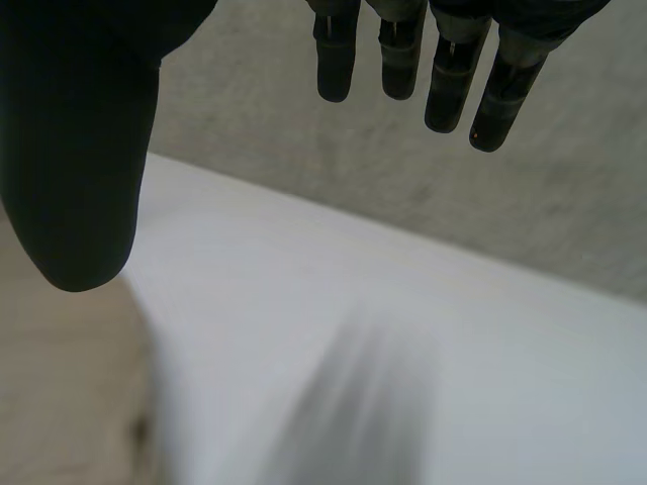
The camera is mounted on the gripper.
The range from the camera to pixel (171, 160) is 82 cm.
In the real scene, pixel (171, 160) and pixel (584, 105) are separated by 73 cm, point to point.
Along the camera's viewing axis, pixel (595, 371) is 43 cm out.
Seen from the camera, pixel (511, 422) lies at a depth of 33 cm.
Of pixel (385, 227) and pixel (509, 375), nearest the camera position is pixel (509, 375).
The real-world distance between pixel (287, 280) and pixel (385, 227) is approximately 28 cm.
Along the camera's viewing axis, pixel (584, 105) is 56 cm out.
